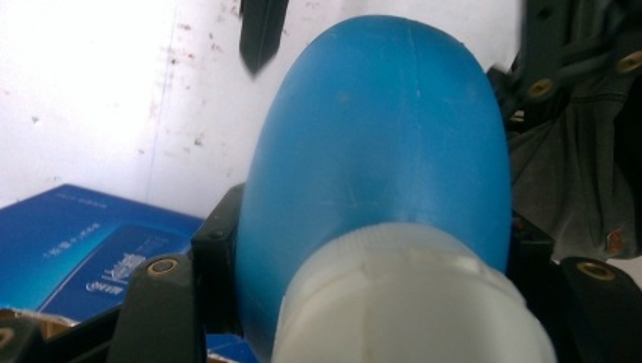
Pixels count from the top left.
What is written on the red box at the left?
The box at the left is blue, not red, and its pale writing is hard to read.
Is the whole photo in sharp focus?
No, some parts are blurry, such as the dark gripper parts near the top.
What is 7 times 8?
7 times 8 is 56.
The white cap @ (408, 303) and the spot at (70, 147): which one is nearer to the camera?
white cap @ (408, 303)
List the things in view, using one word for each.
Bottle, cap, box, gripper, table, fabric
